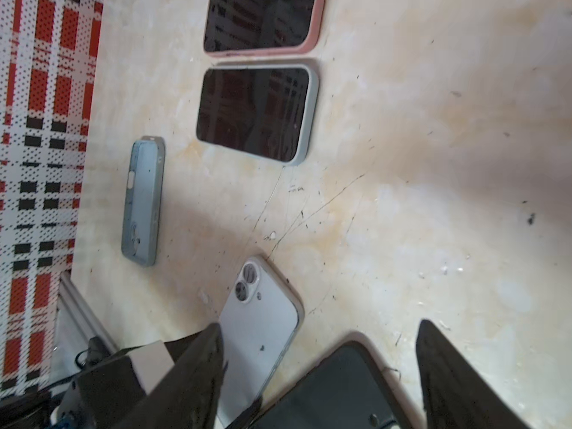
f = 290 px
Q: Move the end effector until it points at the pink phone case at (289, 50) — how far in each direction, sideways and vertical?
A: left by 0.7 inches / up by 2.7 inches
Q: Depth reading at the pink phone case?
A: 9.0 inches
